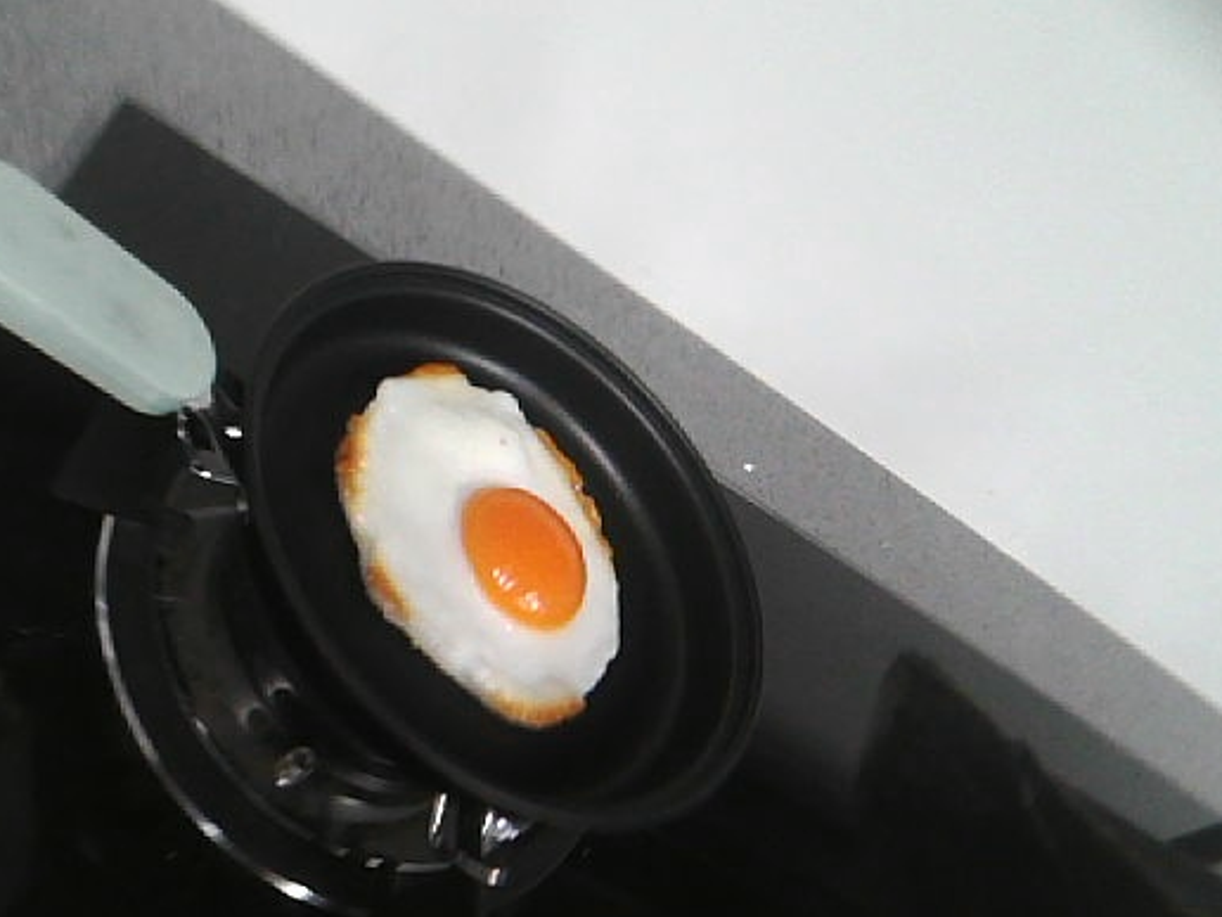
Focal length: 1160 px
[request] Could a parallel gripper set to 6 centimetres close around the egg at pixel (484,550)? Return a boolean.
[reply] false
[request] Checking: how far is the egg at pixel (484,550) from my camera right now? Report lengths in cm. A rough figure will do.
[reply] 31
